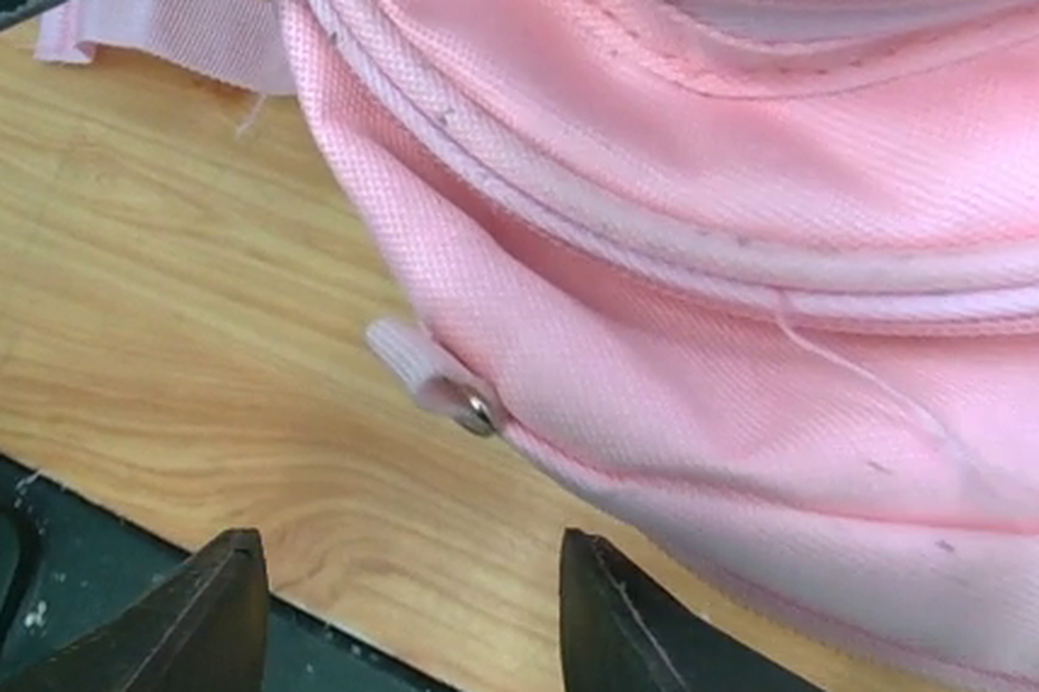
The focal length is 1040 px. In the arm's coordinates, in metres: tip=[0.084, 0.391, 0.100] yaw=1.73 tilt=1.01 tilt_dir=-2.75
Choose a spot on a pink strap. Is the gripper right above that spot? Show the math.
Pink strap: pixel (168, 13)
Where the gripper would land: (535, 555)
Error right in the image ≈ -0.095 m
Error up in the image ≈ 0.144 m
Image right, in the arm's axes = (cos(yaw), sin(yaw)) = (cos(1.73), sin(1.73)) = (-0.159, 0.987)
Image up, in the arm's axes = (-sin(yaw), cos(yaw)) = (-0.987, -0.159)
Move = error right · image right + error up · image up = -0.095 · (-0.159, 0.987) + 0.144 · (-0.987, -0.159) = (-0.127, -0.117) m
New position = tip + move = (0.084, 0.391) + (-0.127, -0.117) = (-0.043, 0.274) m
Length of the move = √((-0.127)² + (-0.117)²) = 0.173 m
Lined up (within 0.02 m)? 0.173 ≥ 0.02, so no
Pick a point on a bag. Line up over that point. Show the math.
Bag: pixel (894, 182)
Where the gripper would land: (535, 555)
Error right in the image ≈ 0.069 m
Error up in the image ≈ 0.039 m
Image right, in the arm's axes = (cos(yaw), sin(yaw)) = (cos(1.73), sin(1.73)) = (-0.159, 0.987)
Image up, in the arm's axes = (-sin(yaw), cos(yaw)) = (-0.987, -0.159)
Move = error right · image right + error up · image up = 0.069 · (-0.159, 0.987) + 0.039 · (-0.987, -0.159) = (-0.049, 0.062) m
New position = tip + move = (0.084, 0.391) + (-0.049, 0.062) = (0.035, 0.453) m
Length of the move = √((-0.049)² + 0.062²) = 0.079 m
Lined up already (within 0.02 m)? 0.079 ≥ 0.02, so no
